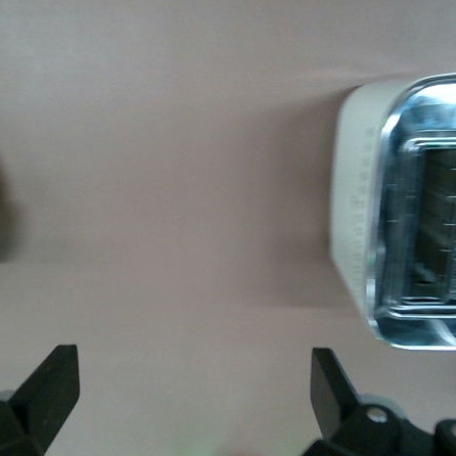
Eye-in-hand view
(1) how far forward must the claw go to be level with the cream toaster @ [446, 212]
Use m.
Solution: About 0.186 m
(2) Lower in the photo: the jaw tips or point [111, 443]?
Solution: Point [111, 443]
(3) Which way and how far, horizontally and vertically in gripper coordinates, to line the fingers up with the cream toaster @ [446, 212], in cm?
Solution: 20.8 cm right; 3.9 cm up
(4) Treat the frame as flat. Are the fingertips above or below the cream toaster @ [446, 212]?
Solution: Below
